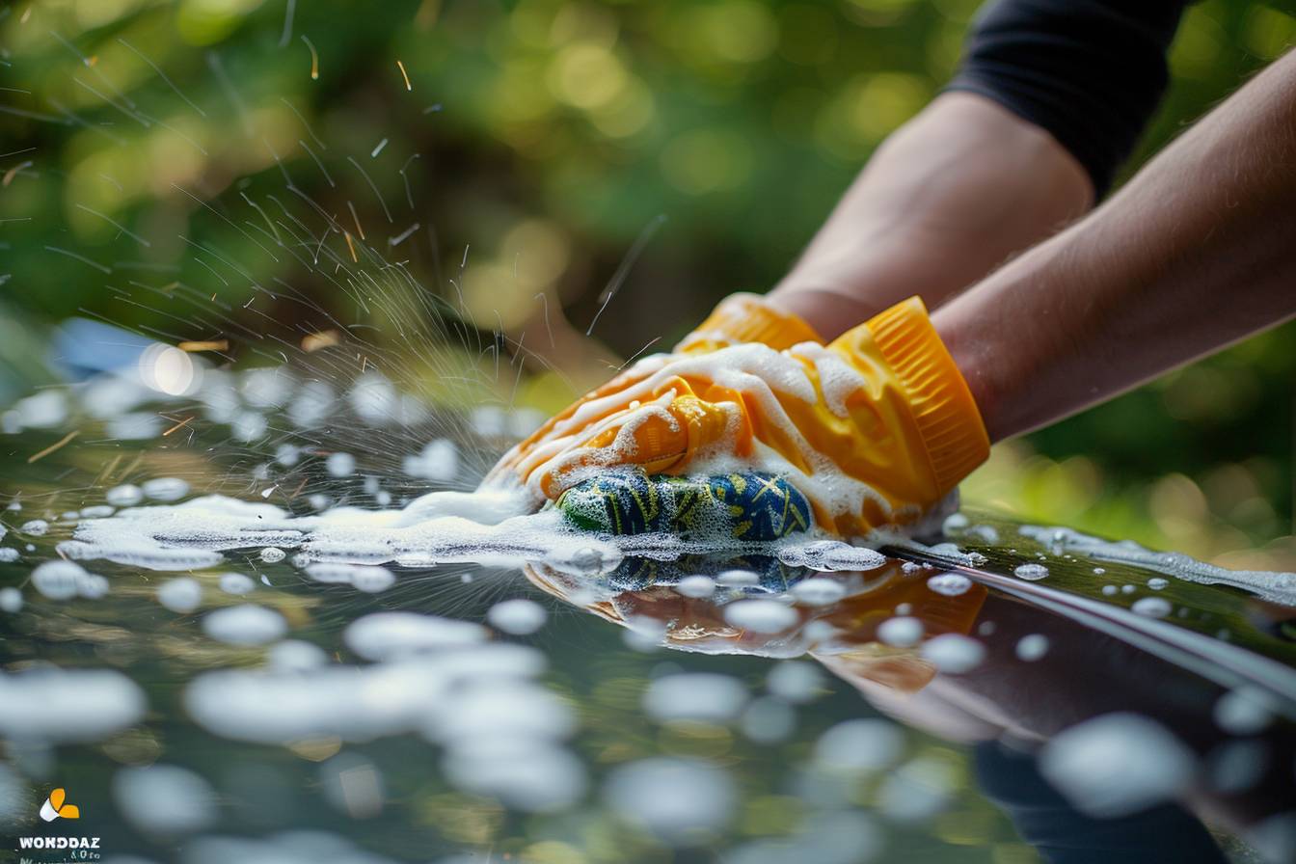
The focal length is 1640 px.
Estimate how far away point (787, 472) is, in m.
0.733
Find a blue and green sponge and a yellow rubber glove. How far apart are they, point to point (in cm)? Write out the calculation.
Blue and green sponge: pixel (689, 506), depth ≈ 71.5 cm
Yellow rubber glove: pixel (778, 415), depth ≈ 74.2 cm
Offset across the image ≈ 5.7 cm
Depth offset = 74.2 - 71.5 = 2.7 cm
Straight-line distance = √(offset across the image² + depth offset²) = √(5.7² + 2.7²) = 6.3 cm
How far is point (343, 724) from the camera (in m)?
0.529
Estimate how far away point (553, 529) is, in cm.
72.0
